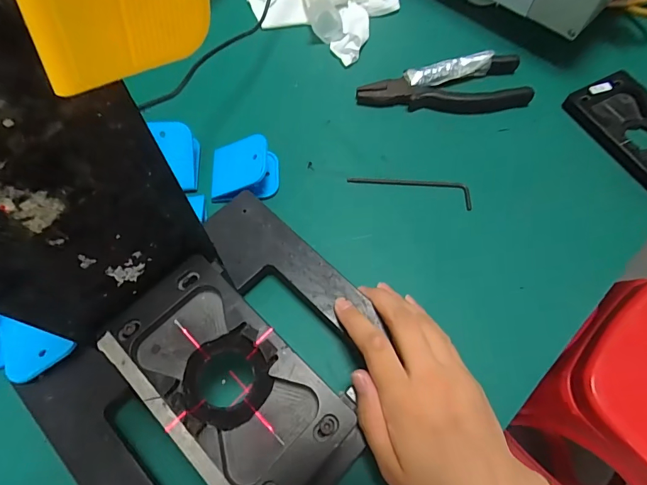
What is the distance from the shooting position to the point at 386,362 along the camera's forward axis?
231 millimetres

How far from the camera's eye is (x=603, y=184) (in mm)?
346

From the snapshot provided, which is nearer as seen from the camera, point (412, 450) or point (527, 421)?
point (412, 450)

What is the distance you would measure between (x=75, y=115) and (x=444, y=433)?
8.86 inches

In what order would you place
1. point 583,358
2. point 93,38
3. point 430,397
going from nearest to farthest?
1. point 93,38
2. point 430,397
3. point 583,358

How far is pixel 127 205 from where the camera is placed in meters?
0.175

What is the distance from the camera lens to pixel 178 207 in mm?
202

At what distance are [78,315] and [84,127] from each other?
0.351 ft

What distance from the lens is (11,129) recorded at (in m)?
0.119

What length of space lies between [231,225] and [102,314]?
114mm

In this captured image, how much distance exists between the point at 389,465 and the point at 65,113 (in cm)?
22.5

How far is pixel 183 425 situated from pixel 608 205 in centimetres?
36.9

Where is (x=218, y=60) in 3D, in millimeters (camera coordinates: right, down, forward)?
(-102, -176, 385)

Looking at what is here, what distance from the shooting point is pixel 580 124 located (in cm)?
35.9

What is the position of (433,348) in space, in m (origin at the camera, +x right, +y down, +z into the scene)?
(0.069, 0.066, 0.248)

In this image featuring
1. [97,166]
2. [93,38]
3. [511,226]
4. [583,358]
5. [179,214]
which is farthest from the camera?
[583,358]

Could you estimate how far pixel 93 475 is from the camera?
0.750ft

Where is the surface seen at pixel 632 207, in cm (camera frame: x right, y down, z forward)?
(25.4, -2.9, 32.6)

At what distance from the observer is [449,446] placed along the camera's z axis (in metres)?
0.215

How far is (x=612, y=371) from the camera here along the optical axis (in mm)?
620

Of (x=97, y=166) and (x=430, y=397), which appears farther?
(x=430, y=397)

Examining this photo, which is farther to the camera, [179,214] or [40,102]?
[179,214]

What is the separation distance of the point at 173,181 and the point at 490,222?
363mm
